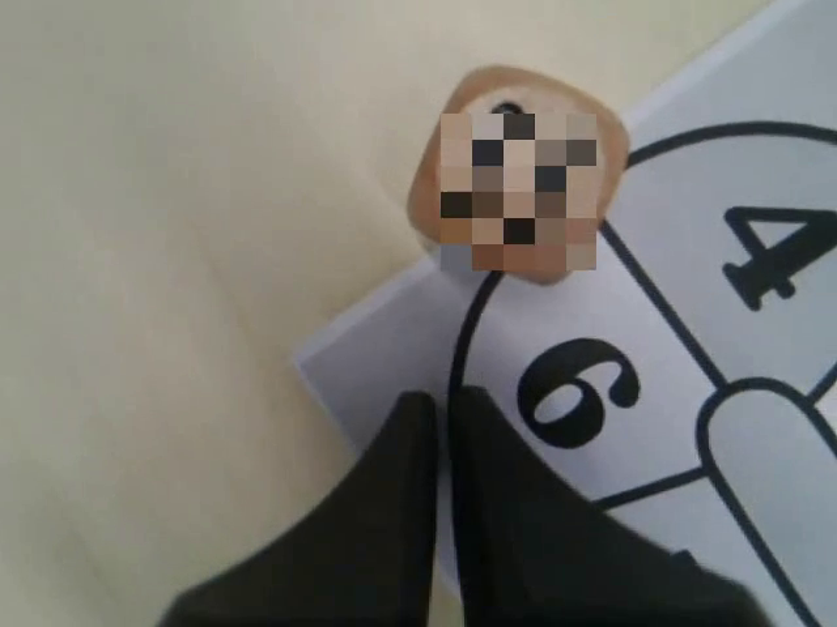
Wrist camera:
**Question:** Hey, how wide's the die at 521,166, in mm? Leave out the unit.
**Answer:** 29

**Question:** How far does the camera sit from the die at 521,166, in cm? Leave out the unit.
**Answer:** 9.7

